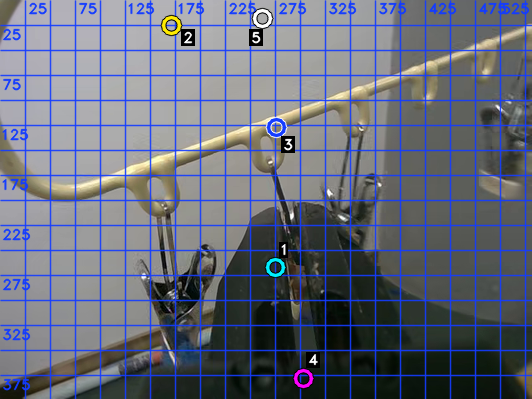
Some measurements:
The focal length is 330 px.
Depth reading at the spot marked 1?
about 72 millimetres
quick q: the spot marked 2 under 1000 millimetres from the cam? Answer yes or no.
yes
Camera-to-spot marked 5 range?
about 668 millimetres
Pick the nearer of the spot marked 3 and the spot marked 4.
the spot marked 4
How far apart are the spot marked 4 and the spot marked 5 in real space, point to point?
about 735 millimetres
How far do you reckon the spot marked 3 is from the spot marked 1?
about 61 millimetres
